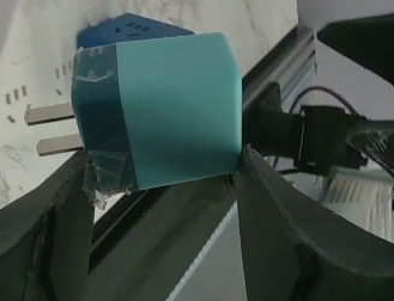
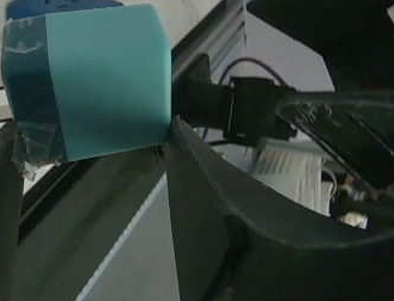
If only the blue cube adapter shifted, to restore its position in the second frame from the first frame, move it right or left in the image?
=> left
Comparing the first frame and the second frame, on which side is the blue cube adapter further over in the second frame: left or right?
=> left
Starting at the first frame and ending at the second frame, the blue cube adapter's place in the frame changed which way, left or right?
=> left
